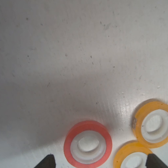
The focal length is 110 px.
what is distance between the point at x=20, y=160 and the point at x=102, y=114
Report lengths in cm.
10.4
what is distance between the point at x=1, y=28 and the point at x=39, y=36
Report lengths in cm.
3.1
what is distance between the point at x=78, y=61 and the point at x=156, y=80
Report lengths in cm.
8.9
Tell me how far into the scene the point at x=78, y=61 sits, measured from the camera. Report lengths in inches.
4.5
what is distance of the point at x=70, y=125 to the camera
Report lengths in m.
0.122
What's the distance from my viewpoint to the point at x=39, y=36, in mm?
110
